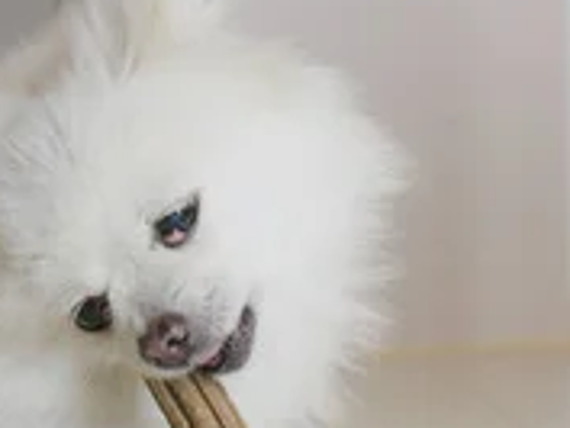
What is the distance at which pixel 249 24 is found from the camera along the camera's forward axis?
2.37m

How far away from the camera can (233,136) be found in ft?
3.75

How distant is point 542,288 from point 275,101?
170cm

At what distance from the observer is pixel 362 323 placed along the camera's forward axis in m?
1.37

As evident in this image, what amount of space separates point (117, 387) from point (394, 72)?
4.89 feet

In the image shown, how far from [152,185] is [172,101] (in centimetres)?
8

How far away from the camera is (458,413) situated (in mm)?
1818

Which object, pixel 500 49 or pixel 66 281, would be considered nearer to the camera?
pixel 66 281

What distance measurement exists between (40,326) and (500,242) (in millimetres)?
1739

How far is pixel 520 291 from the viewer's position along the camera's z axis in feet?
9.15

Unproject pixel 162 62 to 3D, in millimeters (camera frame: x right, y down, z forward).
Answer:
(-88, -108, 1170)

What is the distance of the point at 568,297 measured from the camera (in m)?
2.88

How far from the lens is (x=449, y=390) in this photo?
2062mm

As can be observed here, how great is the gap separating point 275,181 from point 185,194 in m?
0.09

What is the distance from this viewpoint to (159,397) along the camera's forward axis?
1.13 m

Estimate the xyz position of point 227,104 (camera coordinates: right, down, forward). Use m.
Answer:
(-0.04, -0.08, 1.16)

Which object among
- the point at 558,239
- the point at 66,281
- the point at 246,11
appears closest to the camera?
the point at 66,281

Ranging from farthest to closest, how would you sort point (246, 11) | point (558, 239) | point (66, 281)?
point (558, 239)
point (246, 11)
point (66, 281)

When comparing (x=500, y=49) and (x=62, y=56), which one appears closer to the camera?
(x=62, y=56)

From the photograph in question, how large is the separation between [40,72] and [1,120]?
77 mm

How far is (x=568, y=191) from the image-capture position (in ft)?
9.42

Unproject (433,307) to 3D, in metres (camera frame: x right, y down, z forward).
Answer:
(0.24, 0.15, 2.65)

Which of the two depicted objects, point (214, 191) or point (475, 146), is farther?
point (475, 146)
